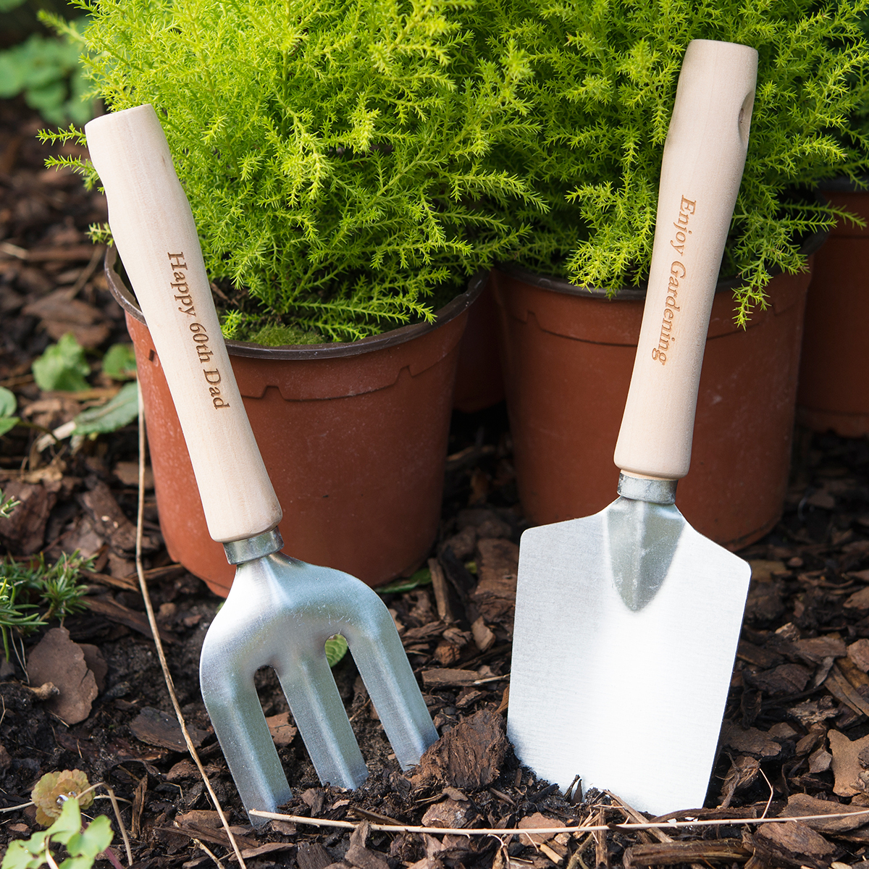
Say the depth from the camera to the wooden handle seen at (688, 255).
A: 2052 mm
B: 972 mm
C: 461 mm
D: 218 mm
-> C
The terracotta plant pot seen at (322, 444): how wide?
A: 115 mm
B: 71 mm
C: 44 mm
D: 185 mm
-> A
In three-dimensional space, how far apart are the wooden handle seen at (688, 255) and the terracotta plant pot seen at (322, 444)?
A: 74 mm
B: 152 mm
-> B
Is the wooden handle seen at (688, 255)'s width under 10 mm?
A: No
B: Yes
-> A
